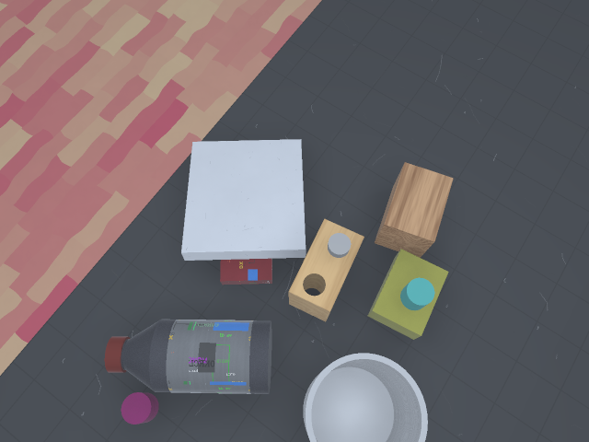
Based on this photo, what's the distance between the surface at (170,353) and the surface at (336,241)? 16.3 cm
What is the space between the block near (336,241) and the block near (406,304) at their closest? 3.3 cm
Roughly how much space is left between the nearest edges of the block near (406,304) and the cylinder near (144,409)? 20.6 cm
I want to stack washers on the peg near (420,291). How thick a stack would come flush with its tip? 2.6 cm
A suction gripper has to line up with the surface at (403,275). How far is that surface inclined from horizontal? 0 degrees
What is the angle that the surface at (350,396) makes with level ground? 0 degrees
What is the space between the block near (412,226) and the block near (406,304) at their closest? 0.7 cm
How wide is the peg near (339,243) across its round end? 1.9 cm
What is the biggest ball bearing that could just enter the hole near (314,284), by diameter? 1.9 cm
